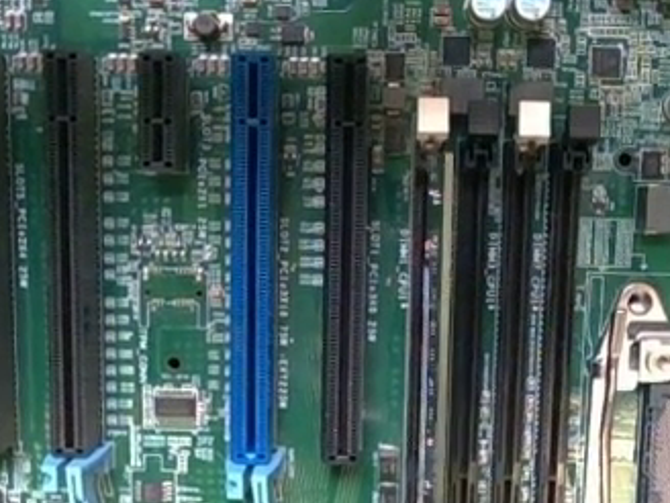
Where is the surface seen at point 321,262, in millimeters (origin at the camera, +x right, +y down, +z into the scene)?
(-3, 3, 186)

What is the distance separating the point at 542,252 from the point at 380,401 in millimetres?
51

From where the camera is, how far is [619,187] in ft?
0.595

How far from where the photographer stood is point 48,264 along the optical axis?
0.611 ft

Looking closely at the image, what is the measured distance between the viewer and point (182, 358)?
0.190 meters

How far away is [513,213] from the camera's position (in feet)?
0.597

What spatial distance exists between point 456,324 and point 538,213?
0.031m

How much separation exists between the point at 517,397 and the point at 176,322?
8.2 cm

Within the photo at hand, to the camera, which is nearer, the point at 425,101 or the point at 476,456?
the point at 425,101

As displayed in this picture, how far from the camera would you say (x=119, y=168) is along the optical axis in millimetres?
187

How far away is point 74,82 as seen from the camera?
0.178 meters

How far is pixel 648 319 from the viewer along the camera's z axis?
0.182m

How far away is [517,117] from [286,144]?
0.171 ft

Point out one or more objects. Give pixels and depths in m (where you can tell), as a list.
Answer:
- green motherboard (178, 230): 0.187 m
- ram (438, 393)

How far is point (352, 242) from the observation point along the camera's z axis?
18.2 centimetres

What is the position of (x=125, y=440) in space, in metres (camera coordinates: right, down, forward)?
(-0.050, 0.045, 0.192)
